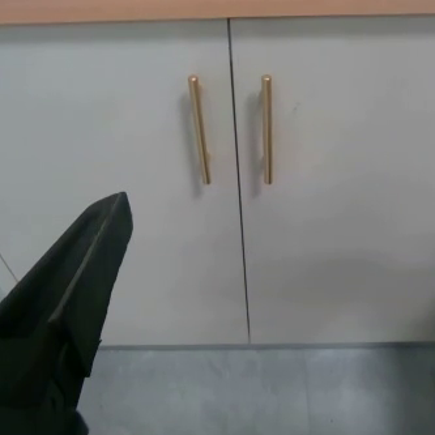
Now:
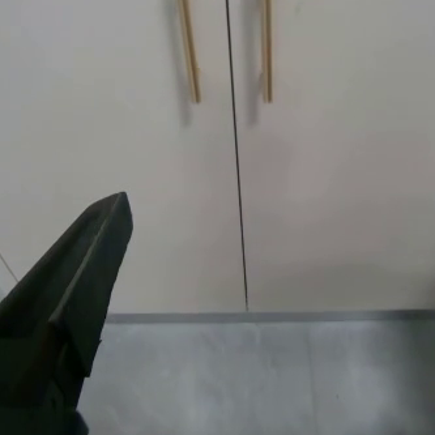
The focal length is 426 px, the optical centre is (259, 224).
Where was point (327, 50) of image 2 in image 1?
[320, 140]
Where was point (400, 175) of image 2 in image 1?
[386, 234]
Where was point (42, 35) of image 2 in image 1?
[75, 131]
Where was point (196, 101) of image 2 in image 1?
[207, 182]
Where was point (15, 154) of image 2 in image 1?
[46, 220]
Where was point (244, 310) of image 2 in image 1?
[246, 342]
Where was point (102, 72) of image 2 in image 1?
[125, 157]
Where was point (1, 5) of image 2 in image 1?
[42, 109]
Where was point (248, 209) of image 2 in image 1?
[251, 261]
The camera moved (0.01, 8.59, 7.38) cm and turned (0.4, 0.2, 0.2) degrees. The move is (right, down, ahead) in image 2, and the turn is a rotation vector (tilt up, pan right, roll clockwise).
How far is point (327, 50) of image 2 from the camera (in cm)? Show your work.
Same point in image 1: (320, 140)
Lens distortion: small
Corrected for the turn = (320, 140) rotated by (-0.4, -0.2, -0.2) degrees = (318, 143)
Disparity in y = 143 - 50 = 93 px
Pixels from centre = 143 - 224 = -81 px
Depth = (focal length * move down - pixels from centre * move ahead) / disparity = (426 * 8.59 - (-81) * 7.38) / 93 = (3659.34 - (-597.78)) / 93 = 4257.12 / 93 = 45.8 cm
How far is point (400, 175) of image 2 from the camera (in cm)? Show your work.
Same point in image 1: (386, 234)
Lens distortion: small
Corrected for the turn = (386, 234) rotated by (-0.4, -0.2, -0.2) degrees = (384, 237)
Disparity in y = 237 - 175 = 62 px
Pixels from centre = 237 - 224 = 13 px
Depth = (focal length * move down - pixels from centre * move ahead) / disparity = (426 * 8.59 - 13 * 7.38) / 62 = (3659.34 - 95.94) / 62 = 3563.4 / 62 = 57.5 cm
